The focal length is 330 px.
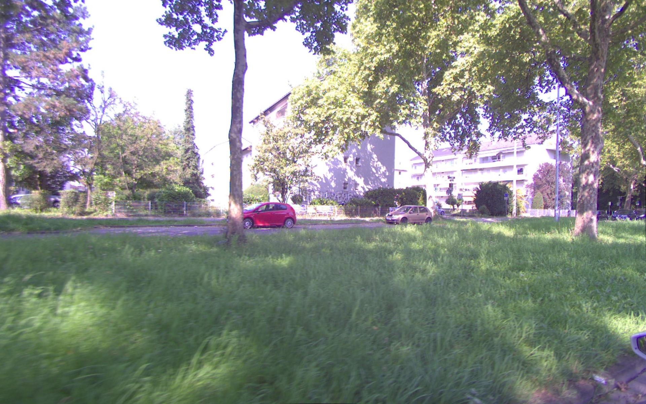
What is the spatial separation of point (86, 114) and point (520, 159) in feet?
213

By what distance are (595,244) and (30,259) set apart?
1113 cm

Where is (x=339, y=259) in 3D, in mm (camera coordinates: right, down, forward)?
(252, 919, 5811)

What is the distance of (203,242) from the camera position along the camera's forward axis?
7061 mm

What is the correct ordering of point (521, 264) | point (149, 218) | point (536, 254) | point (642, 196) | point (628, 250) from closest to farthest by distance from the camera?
point (521, 264)
point (536, 254)
point (628, 250)
point (149, 218)
point (642, 196)

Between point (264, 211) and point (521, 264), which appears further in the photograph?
point (264, 211)

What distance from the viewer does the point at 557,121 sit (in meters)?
22.0

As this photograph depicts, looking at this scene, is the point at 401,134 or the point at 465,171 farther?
the point at 465,171

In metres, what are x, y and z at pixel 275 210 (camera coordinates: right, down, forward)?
(-2.87, 0.34, 19.08)

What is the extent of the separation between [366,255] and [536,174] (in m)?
62.0

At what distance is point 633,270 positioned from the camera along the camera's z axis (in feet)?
19.5

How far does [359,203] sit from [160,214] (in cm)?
1793

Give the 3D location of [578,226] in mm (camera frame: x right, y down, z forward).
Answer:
(7995, 655, 10482)

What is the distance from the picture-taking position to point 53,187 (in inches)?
972

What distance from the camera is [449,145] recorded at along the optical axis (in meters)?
35.6

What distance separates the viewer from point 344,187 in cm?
3650

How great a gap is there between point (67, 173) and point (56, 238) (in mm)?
22974

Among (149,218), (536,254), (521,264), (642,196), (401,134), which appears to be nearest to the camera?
(521,264)

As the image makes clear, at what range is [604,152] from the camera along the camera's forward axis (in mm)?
50529

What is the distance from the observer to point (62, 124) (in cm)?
2464

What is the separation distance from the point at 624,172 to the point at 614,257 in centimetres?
6821

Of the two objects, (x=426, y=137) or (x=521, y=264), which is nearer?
(x=521, y=264)

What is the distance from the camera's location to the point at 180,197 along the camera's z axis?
75.9 feet
